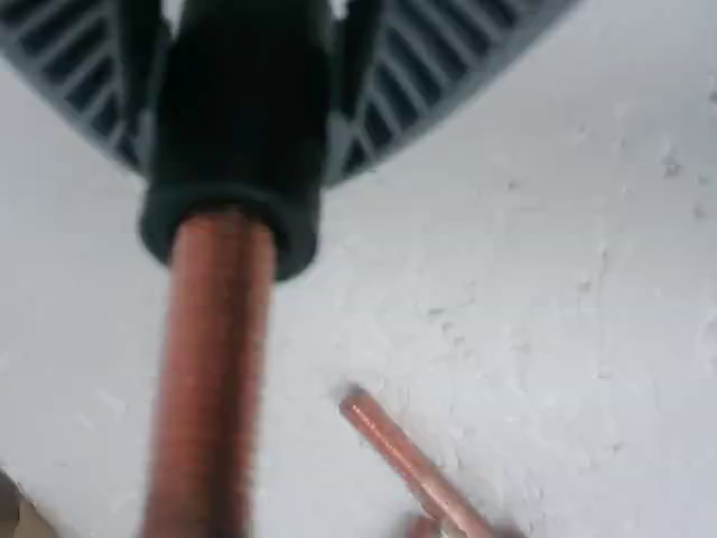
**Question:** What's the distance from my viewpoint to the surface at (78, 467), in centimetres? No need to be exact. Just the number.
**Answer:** 20

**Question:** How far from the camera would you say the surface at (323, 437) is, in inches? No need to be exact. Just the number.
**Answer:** 8

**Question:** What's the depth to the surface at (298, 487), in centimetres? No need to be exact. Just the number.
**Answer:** 21

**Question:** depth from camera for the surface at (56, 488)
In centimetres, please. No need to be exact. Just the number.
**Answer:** 20

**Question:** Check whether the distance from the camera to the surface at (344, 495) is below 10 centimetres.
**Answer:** no

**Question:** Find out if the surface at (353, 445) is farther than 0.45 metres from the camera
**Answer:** no

